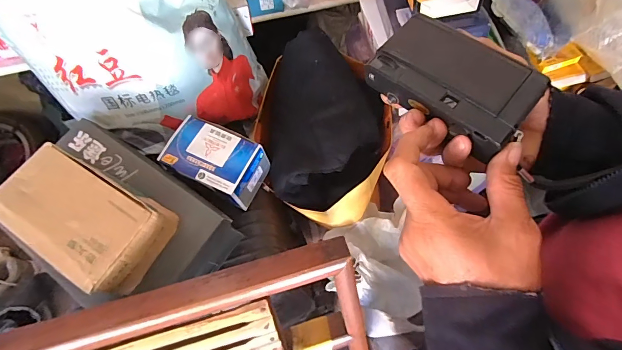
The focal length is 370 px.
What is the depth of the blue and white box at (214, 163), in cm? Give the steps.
Endpoints: (173, 133), (263, 183)
True size ≈ 16.8 cm
Size in the image = sqrt((263 - 173)^2 + (183 - 133)^2) = 103 px
Depth = focal length * true size / size in the image = 370 * 16.8 / 103 = 60.3 cm
